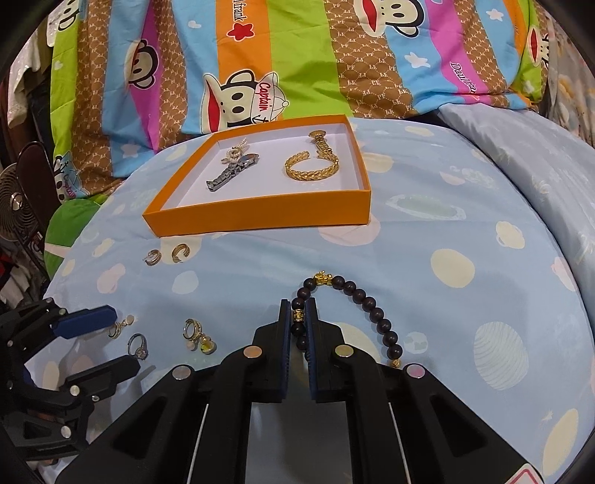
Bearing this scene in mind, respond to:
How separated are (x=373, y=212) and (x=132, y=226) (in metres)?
0.275

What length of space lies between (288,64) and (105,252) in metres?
0.511

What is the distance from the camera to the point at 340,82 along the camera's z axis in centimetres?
41.0

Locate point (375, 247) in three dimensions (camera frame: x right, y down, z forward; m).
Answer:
(0.054, -0.002, 0.158)

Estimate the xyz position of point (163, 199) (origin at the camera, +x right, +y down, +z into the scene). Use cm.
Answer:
(-14.7, -5.6, 21.5)

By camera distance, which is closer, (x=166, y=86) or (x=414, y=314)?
(x=414, y=314)

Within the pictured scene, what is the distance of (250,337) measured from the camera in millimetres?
127

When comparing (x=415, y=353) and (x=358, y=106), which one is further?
(x=358, y=106)

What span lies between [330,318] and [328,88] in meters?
0.497

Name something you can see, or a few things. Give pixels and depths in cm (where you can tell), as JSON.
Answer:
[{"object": "black bead bracelet", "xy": [366, 302]}, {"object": "blue spotted bedding", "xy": [465, 238], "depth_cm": 15.0}, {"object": "small fan", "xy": [15, 197]}]

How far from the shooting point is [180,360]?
12.0 cm

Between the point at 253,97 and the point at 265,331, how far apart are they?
522 millimetres

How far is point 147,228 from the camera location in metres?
0.223

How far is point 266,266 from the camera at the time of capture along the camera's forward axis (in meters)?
0.161

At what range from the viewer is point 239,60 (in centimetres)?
39.5

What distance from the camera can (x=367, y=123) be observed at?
34.4cm

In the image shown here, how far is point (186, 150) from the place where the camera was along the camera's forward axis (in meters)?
0.369
